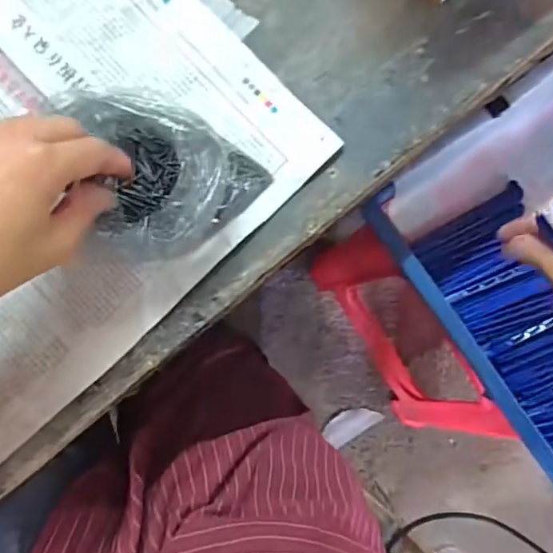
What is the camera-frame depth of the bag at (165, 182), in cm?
32.1
